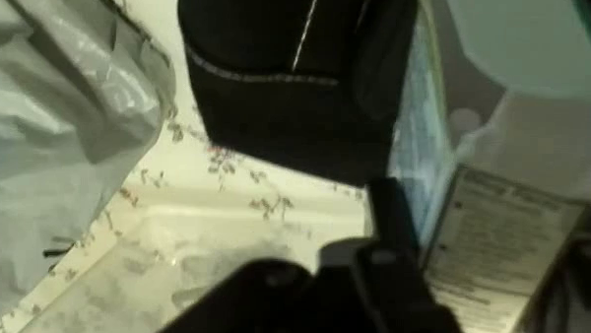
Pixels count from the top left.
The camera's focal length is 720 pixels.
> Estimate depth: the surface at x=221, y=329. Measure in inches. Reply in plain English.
Along the camera's viewing axis, the surface at x=221, y=329 is 4.2 in out.
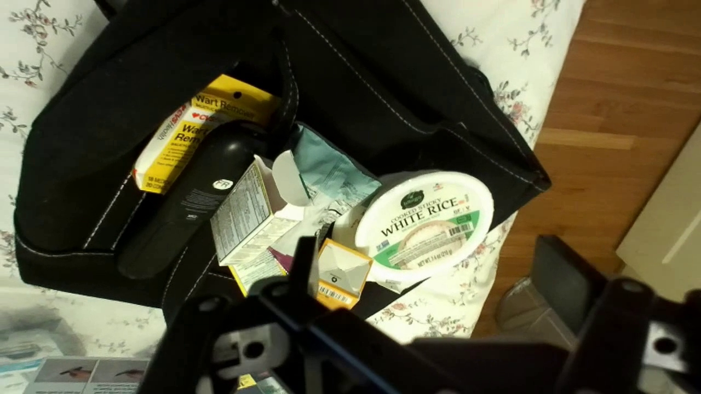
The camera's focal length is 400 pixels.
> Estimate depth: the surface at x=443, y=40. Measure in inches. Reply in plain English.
Along the camera's viewing axis, the surface at x=443, y=40 is 15.1 in out.
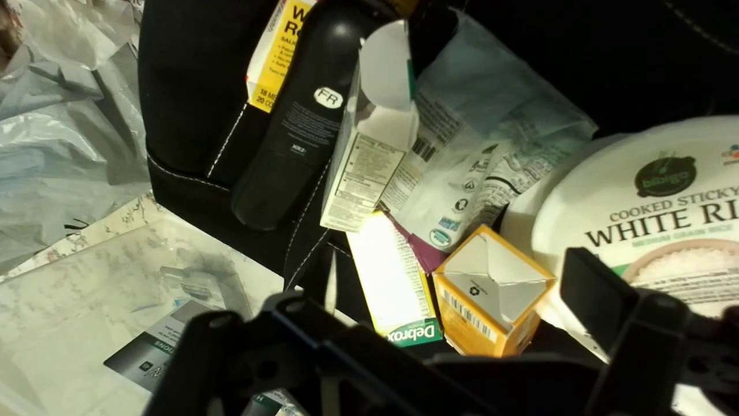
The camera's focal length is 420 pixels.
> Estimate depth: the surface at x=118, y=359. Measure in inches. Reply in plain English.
Along the camera's viewing axis, the surface at x=118, y=359 is 14.4 in out.
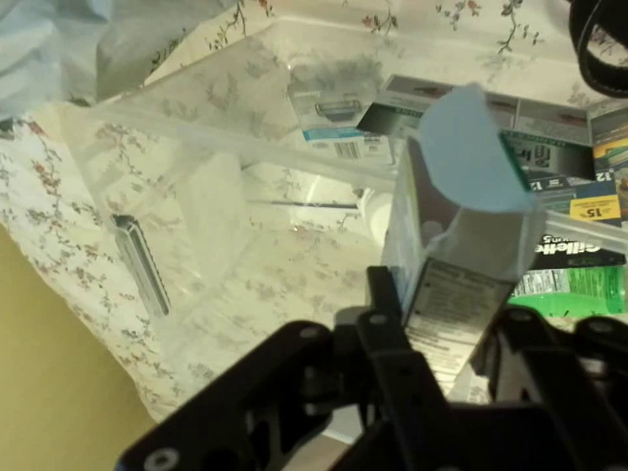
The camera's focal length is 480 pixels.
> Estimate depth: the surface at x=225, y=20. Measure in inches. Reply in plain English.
Along the camera's viewing axis, the surface at x=225, y=20 is 21.5 in out.
